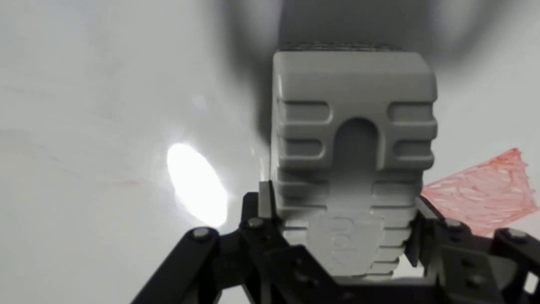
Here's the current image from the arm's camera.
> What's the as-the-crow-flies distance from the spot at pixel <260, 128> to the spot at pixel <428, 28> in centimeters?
9.5
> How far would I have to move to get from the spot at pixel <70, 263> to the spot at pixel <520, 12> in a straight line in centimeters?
28.8
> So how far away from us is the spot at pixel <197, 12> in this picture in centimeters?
15.5
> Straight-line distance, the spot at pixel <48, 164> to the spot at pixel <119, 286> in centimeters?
9.8
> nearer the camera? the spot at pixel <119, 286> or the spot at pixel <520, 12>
spot at pixel <520, 12>
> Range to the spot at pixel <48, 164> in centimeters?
18.3
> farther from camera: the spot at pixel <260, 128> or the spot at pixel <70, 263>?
spot at pixel <70, 263>
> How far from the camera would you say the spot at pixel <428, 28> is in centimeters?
16.5
